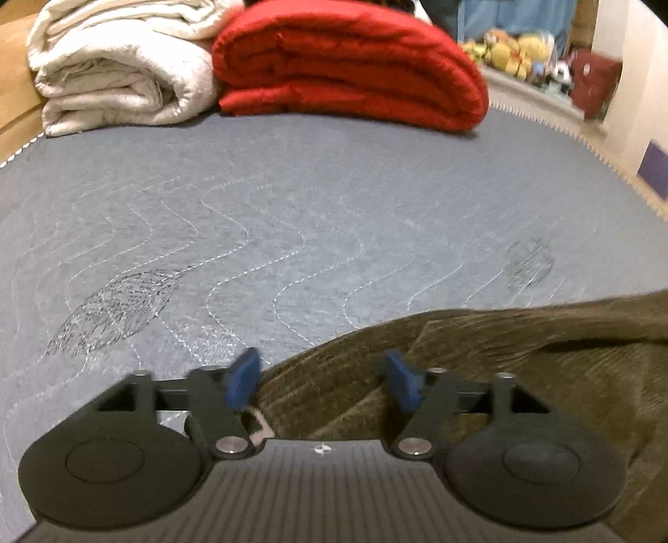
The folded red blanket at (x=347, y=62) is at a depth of 490 mm.
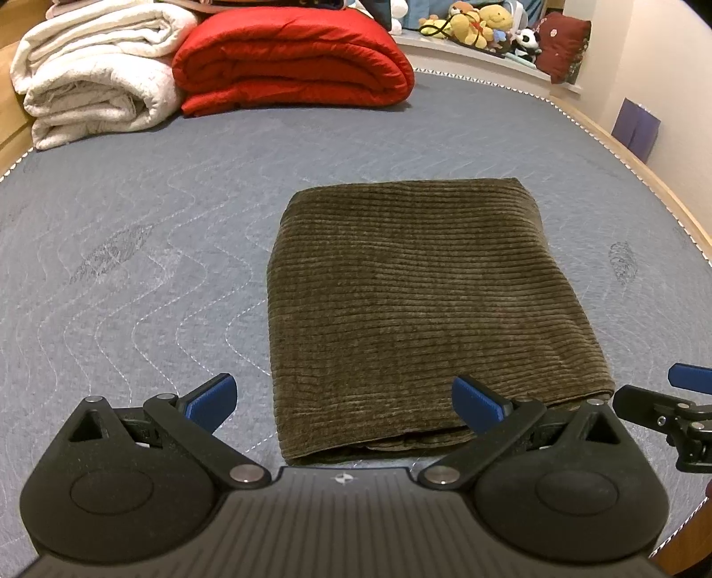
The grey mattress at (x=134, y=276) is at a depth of 353 mm.
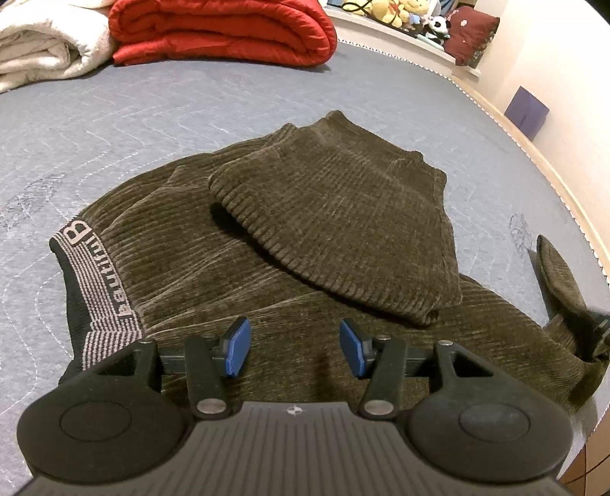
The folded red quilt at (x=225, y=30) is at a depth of 510 mm.
